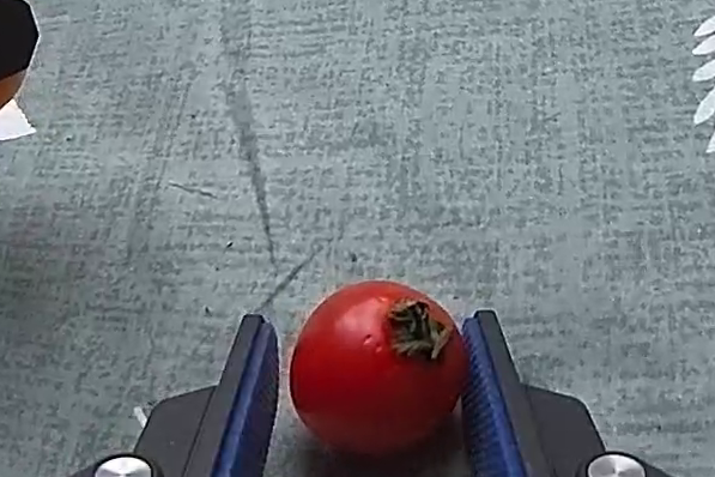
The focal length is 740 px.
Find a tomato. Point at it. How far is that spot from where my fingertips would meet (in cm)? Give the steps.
Where the fingertips would meet: at (376, 350), depth ≈ 12.9 cm
Tomato: at (376, 367), depth ≈ 10.6 cm
Forward = object depth − fingertip depth = 10.6 − 12.9 = -2.3 cm
Right of the fingertips ≈ 0.0 cm
Down from the fingertips ≈ -0.4 cm
Distance = √(forward² + right² + down²) = √((-2.3)² + 0.0² + (-0.4)²) = 2.3 cm
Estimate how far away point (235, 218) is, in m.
0.16
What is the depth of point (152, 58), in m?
0.21
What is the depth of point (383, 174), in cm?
15.6
